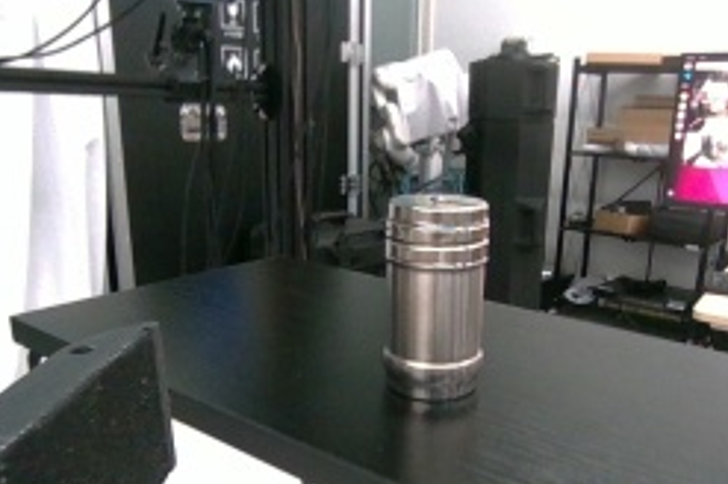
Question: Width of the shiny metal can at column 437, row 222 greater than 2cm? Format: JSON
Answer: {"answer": true}

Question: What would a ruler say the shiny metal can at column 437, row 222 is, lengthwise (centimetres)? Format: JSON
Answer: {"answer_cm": 8}

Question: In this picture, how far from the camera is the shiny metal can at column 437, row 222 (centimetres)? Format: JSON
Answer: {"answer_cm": 24}

